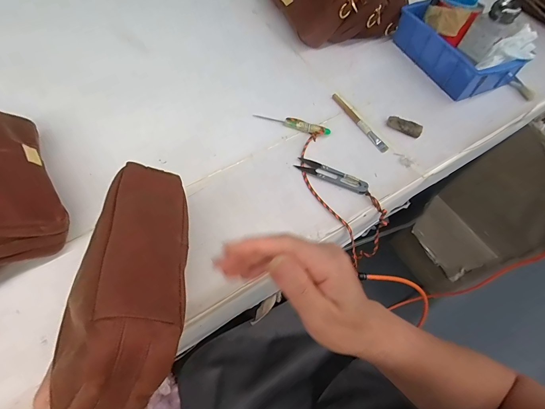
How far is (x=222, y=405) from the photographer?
0.433 metres

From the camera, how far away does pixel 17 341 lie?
32.0 centimetres

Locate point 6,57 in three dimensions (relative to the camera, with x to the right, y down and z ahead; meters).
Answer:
(-0.426, -0.235, 0.516)

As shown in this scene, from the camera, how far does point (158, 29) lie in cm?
60.2

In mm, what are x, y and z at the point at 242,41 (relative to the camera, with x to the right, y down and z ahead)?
(-56, -304, 590)

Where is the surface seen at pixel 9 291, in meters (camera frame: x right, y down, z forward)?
(-0.281, 0.092, 0.344)

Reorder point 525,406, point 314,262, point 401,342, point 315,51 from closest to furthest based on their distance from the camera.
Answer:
point 314,262
point 401,342
point 525,406
point 315,51

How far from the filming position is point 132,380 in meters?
0.185

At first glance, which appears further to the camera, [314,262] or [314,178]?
[314,178]

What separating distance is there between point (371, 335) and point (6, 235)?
33.8cm

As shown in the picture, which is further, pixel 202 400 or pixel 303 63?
pixel 303 63

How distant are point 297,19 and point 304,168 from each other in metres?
0.332

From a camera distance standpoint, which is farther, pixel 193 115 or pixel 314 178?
pixel 193 115

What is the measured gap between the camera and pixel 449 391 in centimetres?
27.7

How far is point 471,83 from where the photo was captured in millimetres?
492

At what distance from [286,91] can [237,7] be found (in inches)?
10.79

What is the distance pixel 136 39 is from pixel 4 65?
0.204 m

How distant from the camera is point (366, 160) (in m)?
0.459

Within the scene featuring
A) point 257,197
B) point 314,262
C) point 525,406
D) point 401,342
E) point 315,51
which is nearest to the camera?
point 314,262

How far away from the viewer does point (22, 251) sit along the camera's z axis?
32.1cm

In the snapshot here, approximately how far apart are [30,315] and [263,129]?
35.8cm

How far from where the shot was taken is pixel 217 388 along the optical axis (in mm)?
455

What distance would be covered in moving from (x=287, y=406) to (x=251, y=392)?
0.052m
